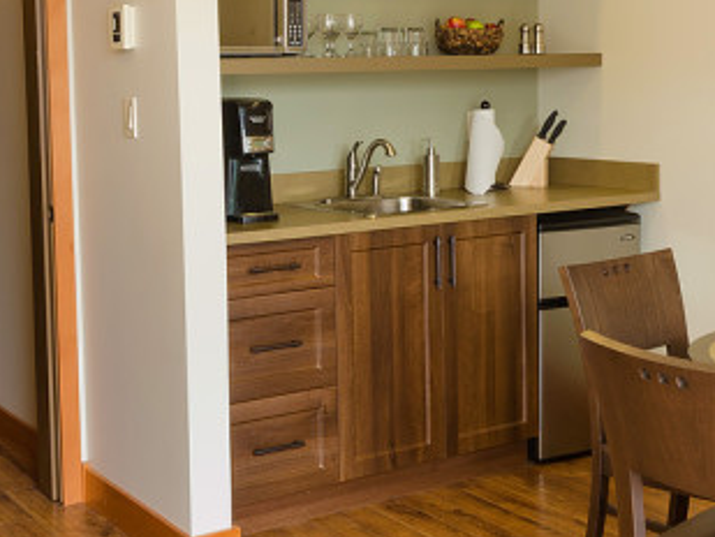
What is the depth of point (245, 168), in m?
3.90
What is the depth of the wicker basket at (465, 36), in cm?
453.9
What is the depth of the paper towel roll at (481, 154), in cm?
464.8
